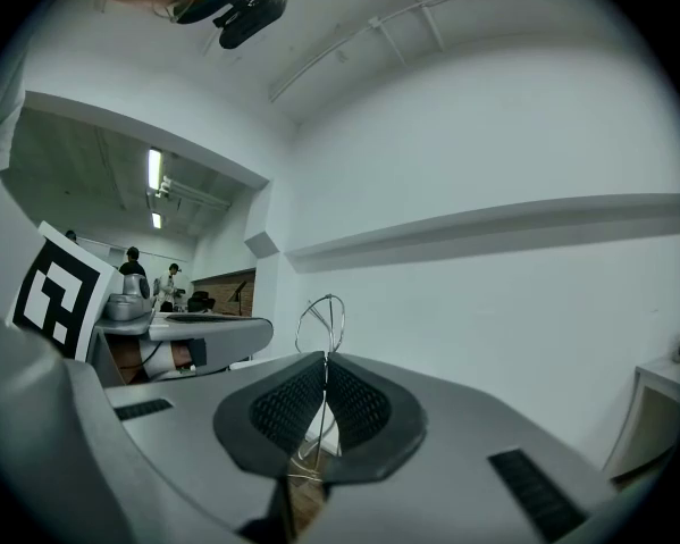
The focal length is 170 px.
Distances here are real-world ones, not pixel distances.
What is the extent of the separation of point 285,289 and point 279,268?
6.50 inches

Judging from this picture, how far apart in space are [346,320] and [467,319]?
0.658 metres

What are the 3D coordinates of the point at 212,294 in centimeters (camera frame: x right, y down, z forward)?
(-266.6, 48.4, 307.7)

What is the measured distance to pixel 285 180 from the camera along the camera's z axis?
136.7 cm

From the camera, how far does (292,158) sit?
1540 mm

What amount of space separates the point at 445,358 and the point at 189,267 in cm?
678.3

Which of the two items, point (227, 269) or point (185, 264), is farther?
point (185, 264)

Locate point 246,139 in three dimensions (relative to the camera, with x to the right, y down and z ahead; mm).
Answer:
(-799, -1165, 1154)

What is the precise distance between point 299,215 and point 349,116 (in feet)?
3.109

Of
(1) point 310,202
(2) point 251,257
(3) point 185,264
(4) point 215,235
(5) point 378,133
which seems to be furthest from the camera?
(3) point 185,264

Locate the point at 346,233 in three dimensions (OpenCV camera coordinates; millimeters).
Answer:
(39, -216, 945)

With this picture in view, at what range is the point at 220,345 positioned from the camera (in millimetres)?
102

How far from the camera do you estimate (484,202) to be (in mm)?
544

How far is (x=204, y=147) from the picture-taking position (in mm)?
882

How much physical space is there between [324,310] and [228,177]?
312.0 cm

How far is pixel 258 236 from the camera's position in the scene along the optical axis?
1.281 meters

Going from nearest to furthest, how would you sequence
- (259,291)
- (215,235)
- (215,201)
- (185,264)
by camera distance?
1. (259,291)
2. (215,201)
3. (215,235)
4. (185,264)

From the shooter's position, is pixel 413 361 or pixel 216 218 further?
pixel 216 218

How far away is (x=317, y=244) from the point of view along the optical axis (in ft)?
3.590

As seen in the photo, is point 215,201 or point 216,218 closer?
point 215,201

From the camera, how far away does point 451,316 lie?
706mm

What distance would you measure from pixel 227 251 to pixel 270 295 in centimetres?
176.2

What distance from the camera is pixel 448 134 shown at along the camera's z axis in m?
0.651
